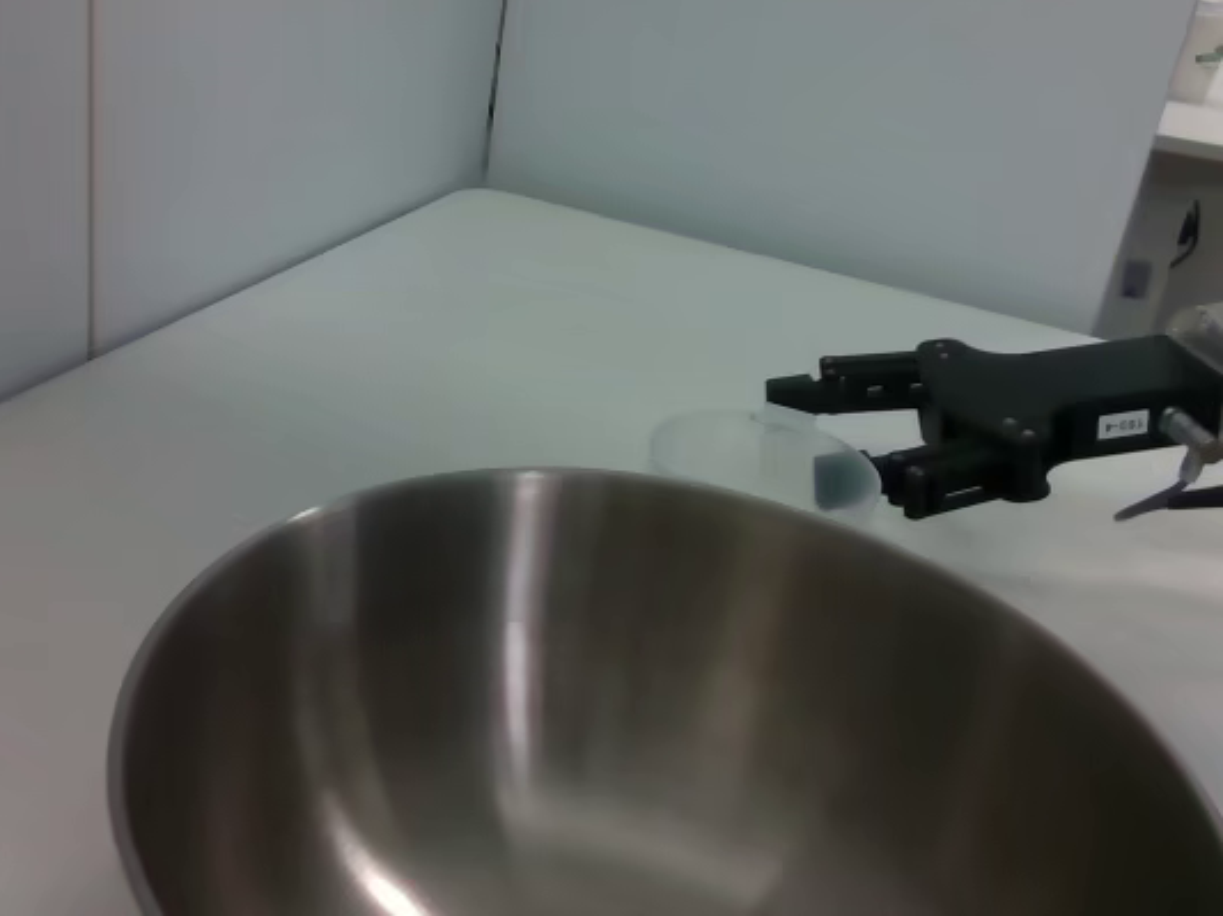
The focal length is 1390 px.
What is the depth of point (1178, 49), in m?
0.751
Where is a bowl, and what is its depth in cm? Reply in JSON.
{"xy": [673, 731], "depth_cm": 38.6}
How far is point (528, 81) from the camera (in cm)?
92.9
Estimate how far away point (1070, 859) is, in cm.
31.5
